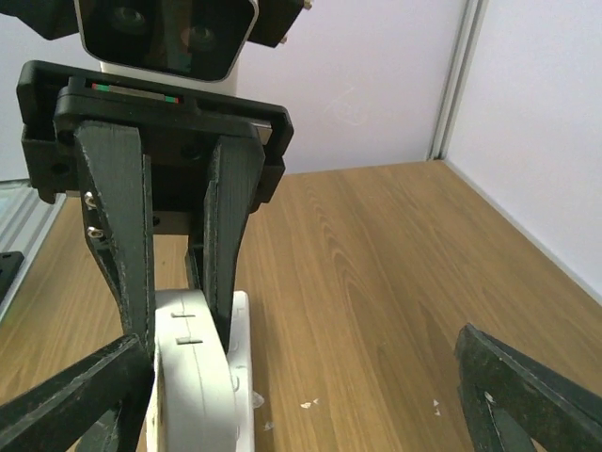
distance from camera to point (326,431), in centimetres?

32.7 centimetres

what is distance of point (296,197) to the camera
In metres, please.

0.631 metres

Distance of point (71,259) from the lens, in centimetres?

50.1 centimetres

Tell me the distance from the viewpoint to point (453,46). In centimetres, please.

66.8 centimetres

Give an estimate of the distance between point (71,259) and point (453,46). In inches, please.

28.5 inches

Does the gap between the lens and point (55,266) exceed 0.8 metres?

No

